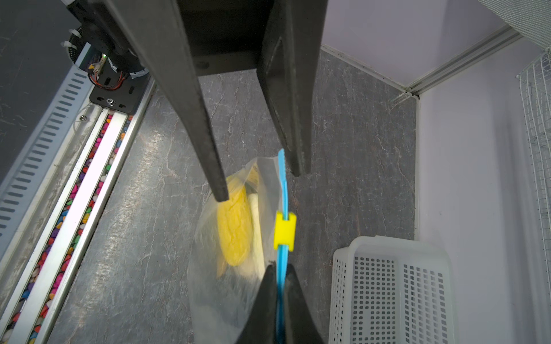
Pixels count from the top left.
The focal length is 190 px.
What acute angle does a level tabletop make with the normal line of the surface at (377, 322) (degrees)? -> 87
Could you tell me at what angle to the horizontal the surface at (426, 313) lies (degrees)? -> 77
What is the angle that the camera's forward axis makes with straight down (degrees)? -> 20
